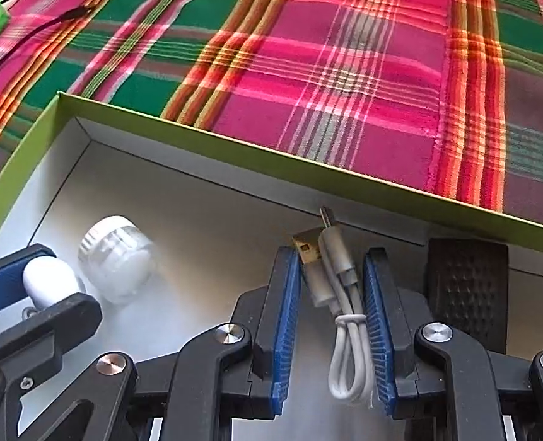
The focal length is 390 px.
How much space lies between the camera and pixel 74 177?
0.169 meters

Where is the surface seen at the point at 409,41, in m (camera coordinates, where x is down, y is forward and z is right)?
(-0.093, 0.179, 0.072)

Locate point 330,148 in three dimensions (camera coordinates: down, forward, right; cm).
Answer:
(-2.9, 15.7, 2.4)

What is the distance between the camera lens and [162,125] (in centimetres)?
13.3

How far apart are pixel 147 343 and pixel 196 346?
0.063m

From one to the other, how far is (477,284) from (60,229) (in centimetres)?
16.6

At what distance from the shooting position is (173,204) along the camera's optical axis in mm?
155

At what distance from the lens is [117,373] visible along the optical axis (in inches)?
2.90

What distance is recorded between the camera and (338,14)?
192 mm

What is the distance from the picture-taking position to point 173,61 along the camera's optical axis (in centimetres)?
19.4

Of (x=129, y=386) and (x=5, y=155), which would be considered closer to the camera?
(x=129, y=386)

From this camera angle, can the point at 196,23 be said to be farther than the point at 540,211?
Yes

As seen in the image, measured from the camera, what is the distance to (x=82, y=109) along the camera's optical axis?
15.0cm

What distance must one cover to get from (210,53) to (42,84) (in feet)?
0.382

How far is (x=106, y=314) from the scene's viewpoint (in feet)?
0.459

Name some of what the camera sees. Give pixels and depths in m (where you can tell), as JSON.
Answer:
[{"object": "black ribbed wheel", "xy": [469, 294], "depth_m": 0.103}, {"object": "coiled white USB cable", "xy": [340, 307]}]

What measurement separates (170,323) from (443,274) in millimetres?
94

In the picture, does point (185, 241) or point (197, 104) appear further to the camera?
point (197, 104)
